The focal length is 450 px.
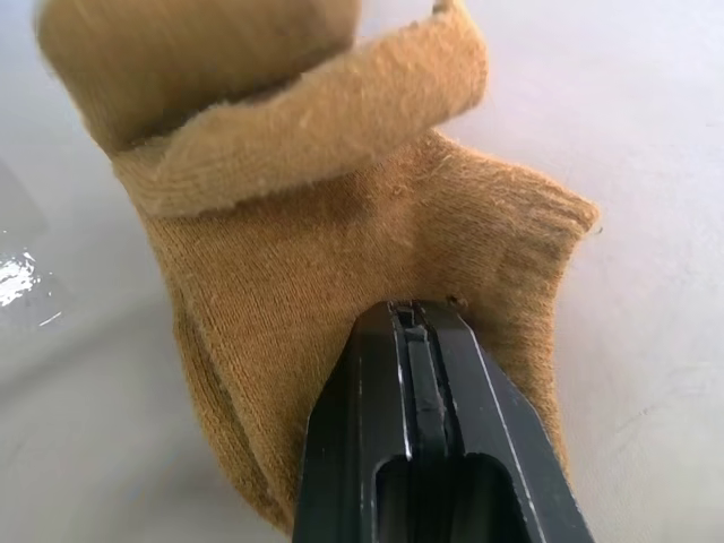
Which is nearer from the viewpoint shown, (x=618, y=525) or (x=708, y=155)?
(x=618, y=525)

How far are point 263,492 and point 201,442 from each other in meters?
0.018

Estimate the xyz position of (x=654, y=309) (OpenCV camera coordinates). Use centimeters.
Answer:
(7.5, 1.0, 11.1)

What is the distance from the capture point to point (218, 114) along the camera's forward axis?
68 millimetres

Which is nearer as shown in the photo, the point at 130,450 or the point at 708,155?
the point at 130,450

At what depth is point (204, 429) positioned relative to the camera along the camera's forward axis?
0.081 m

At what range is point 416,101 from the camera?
0.063 meters

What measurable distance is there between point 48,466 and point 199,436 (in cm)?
3.2

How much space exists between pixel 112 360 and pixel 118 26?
6.8cm

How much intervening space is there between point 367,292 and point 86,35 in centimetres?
6.6

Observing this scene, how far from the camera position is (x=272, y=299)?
0.288 ft

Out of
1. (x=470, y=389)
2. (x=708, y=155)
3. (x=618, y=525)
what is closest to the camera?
(x=470, y=389)

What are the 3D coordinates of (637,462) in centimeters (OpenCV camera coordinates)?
(6.0, 4.1, 9.3)

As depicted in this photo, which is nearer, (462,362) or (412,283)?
(462,362)

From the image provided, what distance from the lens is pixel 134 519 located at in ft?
0.274

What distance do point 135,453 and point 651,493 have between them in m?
0.106

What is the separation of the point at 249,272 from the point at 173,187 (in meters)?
0.022

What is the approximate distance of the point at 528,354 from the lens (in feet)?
0.291

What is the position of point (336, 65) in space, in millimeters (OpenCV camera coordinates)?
(-3, -29, 64)

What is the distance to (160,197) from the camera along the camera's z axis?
7.6 centimetres

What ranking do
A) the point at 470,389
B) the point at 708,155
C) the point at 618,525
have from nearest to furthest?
the point at 470,389 → the point at 618,525 → the point at 708,155

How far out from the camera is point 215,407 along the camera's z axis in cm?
8.1

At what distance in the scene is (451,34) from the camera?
6.2 cm
